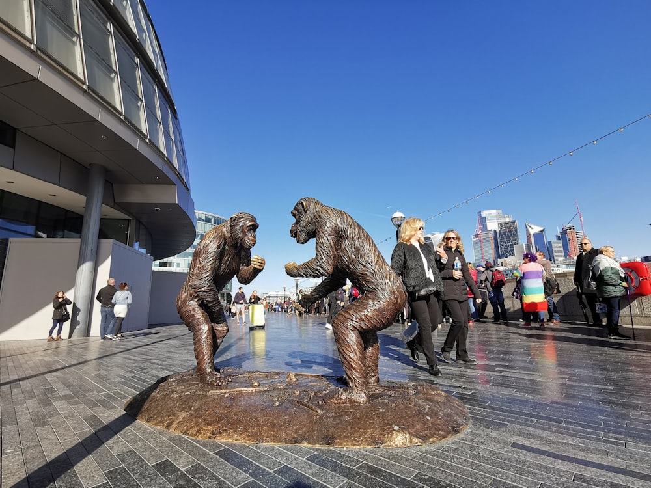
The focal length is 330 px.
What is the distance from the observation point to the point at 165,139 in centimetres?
1383

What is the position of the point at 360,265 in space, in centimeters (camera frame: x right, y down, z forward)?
(30, 18, 278)

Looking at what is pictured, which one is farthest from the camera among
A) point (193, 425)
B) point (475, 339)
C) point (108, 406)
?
point (475, 339)

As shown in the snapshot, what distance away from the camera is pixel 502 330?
29.2ft

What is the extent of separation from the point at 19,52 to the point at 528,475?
10.8m

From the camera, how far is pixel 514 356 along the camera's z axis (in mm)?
5148

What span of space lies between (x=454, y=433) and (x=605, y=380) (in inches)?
100

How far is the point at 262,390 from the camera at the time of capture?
288 cm

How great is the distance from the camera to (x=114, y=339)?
994 centimetres

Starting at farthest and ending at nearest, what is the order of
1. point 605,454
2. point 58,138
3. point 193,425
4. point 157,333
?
point 157,333, point 58,138, point 193,425, point 605,454

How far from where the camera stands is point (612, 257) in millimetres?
6539

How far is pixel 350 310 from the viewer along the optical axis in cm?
271

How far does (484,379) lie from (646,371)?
1.91 m

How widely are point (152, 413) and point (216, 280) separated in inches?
57.8

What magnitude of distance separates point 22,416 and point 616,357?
7.11 meters

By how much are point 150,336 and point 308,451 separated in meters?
10.6

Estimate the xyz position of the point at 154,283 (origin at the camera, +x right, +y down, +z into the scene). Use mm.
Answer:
(-10385, 2393, 19844)

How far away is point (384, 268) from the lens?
2.81m

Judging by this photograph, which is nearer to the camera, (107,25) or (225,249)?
(225,249)

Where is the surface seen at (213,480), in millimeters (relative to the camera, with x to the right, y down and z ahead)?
(-583, 1229, 1696)

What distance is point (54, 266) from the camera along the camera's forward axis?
1152 cm

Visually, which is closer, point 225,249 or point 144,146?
point 225,249

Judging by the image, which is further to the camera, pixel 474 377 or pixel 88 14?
pixel 88 14
